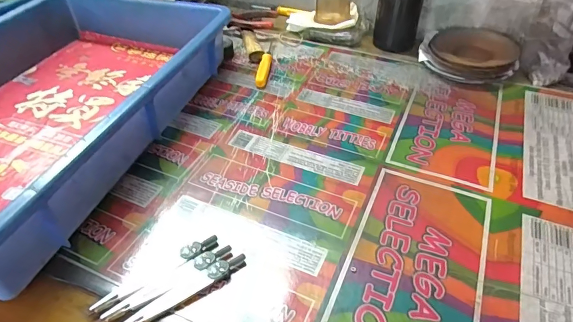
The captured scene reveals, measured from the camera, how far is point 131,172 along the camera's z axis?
15.84 inches

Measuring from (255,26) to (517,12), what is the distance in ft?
1.30

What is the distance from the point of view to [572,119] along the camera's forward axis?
0.47 metres

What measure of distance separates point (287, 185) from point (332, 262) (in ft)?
0.32

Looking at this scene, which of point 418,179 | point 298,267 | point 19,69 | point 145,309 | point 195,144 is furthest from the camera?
point 19,69

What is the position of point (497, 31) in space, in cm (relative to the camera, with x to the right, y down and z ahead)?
(32.4, -19.9, 59.0)

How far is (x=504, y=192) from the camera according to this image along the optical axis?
1.268 ft

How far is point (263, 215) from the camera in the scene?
14.54 inches

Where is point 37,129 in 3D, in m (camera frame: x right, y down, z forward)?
(-0.293, -0.037, 0.453)

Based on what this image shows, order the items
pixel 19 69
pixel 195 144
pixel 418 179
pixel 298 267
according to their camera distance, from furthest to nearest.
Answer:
pixel 19 69
pixel 195 144
pixel 418 179
pixel 298 267

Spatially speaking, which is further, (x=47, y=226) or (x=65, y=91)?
(x=65, y=91)

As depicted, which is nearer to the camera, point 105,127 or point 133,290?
point 133,290

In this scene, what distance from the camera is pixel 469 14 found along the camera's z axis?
1.949 feet

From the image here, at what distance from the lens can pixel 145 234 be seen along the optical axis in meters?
0.35

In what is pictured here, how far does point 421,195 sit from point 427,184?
0.064 feet

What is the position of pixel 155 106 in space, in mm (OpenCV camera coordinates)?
(-137, -58, 405)

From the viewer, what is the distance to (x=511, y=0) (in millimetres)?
560

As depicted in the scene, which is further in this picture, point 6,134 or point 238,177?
point 6,134

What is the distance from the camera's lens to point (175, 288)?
30.5 cm

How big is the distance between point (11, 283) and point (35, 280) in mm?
24

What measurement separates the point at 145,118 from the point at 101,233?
0.12m

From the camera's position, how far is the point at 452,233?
351mm

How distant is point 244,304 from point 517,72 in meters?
0.49
